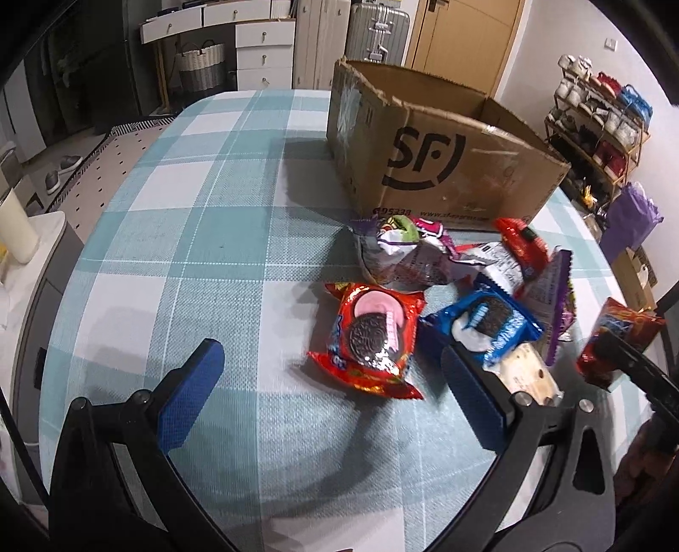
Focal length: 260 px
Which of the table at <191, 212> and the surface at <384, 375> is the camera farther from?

The table at <191, 212>

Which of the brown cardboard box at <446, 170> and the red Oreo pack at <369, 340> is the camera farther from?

The brown cardboard box

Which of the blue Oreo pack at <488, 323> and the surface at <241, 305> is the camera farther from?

The surface at <241, 305>

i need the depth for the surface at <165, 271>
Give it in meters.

Roughly 0.193 meters

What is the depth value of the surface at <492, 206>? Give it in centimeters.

Roughly 23.4 centimeters

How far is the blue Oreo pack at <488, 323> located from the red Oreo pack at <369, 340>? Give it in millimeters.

Roughly 87 millimeters

